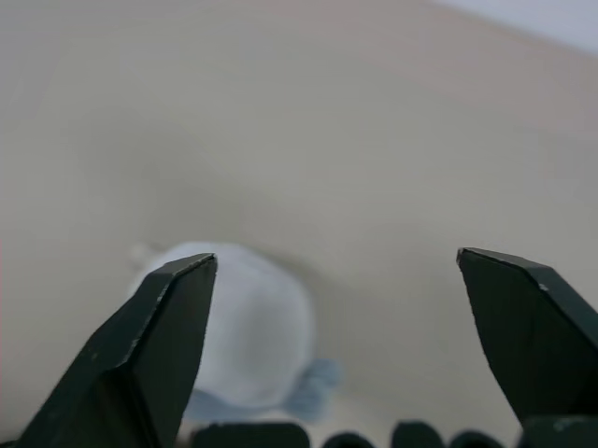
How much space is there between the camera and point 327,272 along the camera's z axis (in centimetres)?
22.2

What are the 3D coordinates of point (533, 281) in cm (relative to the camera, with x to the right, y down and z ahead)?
(4.8, 1.1, 7.3)

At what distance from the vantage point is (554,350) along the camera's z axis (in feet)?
0.218

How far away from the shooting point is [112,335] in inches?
2.49

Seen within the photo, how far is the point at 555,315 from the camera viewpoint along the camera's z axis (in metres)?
0.066

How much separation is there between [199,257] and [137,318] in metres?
0.037

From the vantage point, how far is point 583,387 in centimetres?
6.2

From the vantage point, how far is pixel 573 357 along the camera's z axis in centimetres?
6.3

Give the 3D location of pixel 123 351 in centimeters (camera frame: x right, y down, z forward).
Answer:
(-2.8, 2.1, 6.0)

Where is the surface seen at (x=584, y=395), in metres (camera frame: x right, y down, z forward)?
(0.050, 0.029, 0.063)

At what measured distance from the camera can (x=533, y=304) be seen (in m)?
0.072

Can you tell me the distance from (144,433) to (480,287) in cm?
8.1

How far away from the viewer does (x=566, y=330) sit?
0.209ft

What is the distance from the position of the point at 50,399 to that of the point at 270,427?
0.108 feet

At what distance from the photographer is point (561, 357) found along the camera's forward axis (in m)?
0.065
